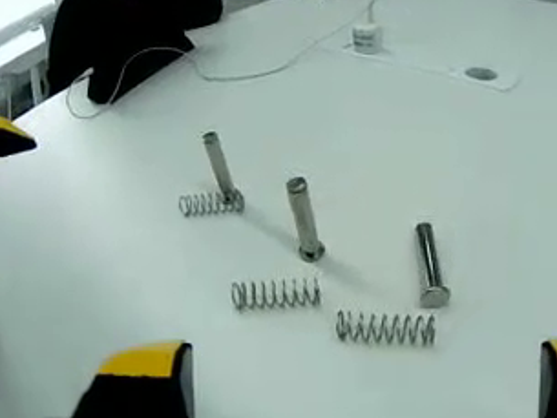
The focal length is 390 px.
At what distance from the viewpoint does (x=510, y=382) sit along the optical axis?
151mm

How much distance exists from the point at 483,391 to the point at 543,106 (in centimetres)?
31.7

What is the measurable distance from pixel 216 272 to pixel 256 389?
0.089 metres

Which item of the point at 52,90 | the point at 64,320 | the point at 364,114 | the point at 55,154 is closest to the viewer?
the point at 64,320

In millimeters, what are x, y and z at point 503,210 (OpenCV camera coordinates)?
(155, 4, 235)

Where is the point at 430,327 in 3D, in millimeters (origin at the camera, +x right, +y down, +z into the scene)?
(74, 63, 179)

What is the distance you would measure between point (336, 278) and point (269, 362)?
67 millimetres

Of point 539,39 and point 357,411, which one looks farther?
point 539,39

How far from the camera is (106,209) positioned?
33.7cm

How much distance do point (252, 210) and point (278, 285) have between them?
0.076 meters

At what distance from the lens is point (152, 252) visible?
281 mm

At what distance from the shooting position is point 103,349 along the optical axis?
0.724 feet

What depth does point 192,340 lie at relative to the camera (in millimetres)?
217

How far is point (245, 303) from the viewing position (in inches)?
8.98

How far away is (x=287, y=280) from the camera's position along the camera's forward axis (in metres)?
0.237

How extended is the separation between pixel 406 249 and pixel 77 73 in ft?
3.005

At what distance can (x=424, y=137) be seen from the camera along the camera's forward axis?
32.1 centimetres

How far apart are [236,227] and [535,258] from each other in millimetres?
207

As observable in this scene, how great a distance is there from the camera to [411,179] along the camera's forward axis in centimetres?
28.2

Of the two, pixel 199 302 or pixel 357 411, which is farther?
pixel 199 302

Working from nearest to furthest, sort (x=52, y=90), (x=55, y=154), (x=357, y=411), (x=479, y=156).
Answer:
1. (x=357, y=411)
2. (x=479, y=156)
3. (x=55, y=154)
4. (x=52, y=90)

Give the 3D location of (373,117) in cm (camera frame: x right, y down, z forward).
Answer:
(9.3, -9.1, 36.5)

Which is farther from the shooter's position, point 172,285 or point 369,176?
point 369,176
